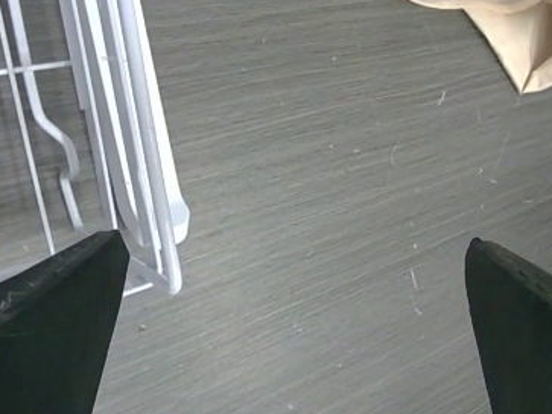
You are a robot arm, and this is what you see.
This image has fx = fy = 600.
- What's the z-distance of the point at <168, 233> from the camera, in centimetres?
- It's about 19.6 cm away.
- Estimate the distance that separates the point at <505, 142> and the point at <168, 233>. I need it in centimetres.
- Best guess: 36.6 cm.
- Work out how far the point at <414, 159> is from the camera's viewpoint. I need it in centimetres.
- Maybe 43.1 cm.
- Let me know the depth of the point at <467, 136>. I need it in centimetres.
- 45.6 cm from the camera.
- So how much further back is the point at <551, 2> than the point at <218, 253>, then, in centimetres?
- 10.9 cm more distance.
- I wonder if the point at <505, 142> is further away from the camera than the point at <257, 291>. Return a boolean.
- true
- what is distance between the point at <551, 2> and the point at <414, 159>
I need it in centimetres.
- It's about 18.7 cm.
